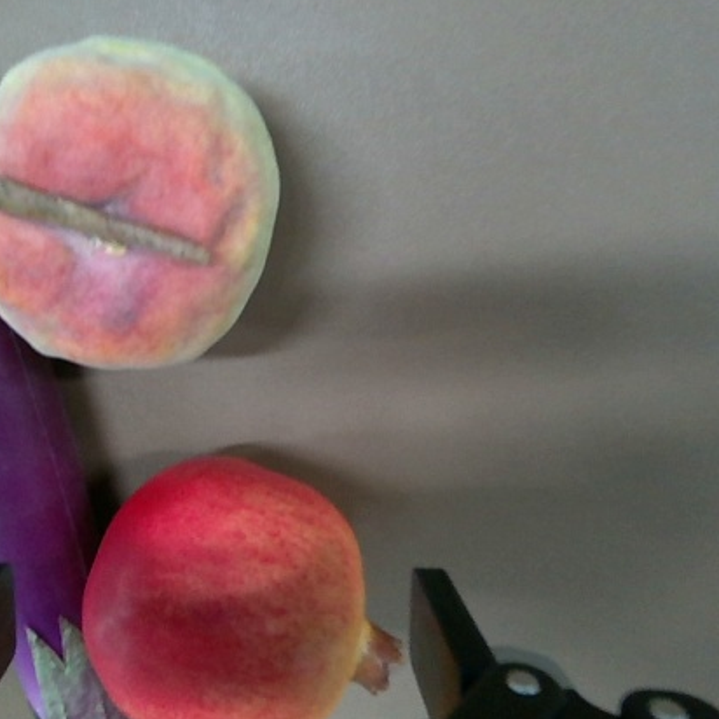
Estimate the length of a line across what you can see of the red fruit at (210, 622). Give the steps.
True size ~ 7.3 cm
Edge pixels: (108, 692), (351, 527)
Size in the image = sqrt((351 - 108)**2 + (692 - 527)**2) = 294 px
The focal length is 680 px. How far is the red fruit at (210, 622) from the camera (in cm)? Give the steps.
Distance from the camera = focal length * true size / size in the image = 680 * 7.3 / 294 = 16.9 cm
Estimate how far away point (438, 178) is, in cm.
19.2
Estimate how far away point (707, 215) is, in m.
0.182
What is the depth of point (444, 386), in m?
0.203
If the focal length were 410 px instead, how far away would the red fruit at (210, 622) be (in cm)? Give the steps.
Distance from the camera = focal length * true size / size in the image = 410 * 7.3 / 294 = 10.2 cm
